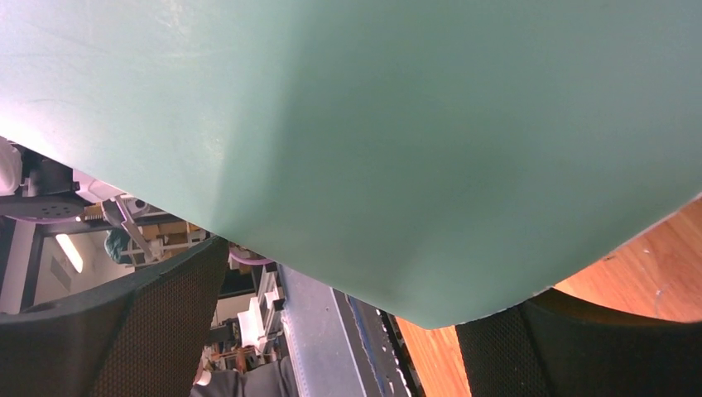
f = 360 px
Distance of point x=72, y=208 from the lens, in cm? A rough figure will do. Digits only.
50
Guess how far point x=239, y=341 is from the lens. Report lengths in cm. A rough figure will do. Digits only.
121
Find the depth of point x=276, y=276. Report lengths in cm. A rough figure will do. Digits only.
95
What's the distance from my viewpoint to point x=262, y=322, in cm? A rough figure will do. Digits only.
112
